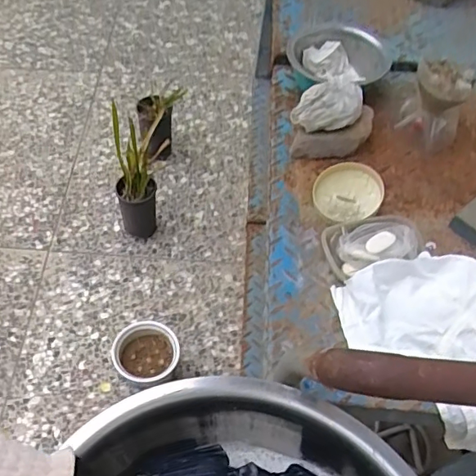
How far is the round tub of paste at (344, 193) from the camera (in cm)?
77.9
